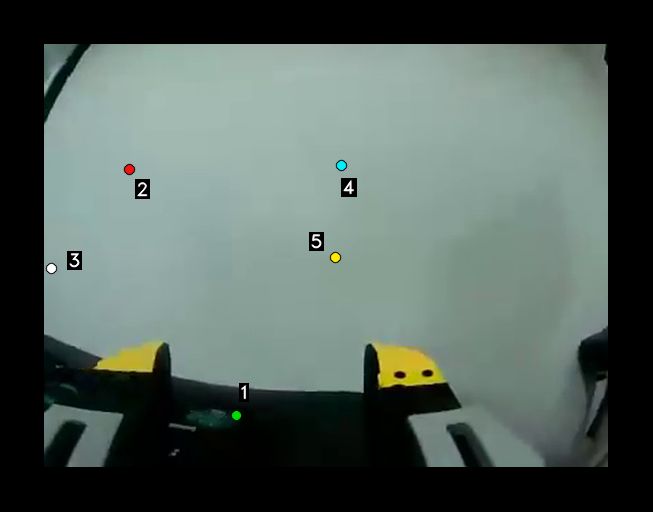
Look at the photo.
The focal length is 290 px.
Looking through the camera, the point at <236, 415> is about 29.0 centimeters away.
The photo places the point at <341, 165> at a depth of 67.5 centimeters.
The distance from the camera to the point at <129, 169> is 64.8 centimeters.
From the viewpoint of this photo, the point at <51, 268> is 57.3 centimeters away.
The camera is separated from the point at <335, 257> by 62.8 centimeters.
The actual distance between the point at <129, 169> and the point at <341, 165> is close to 58.0 centimeters.
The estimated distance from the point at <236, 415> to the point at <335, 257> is 40.1 centimeters.
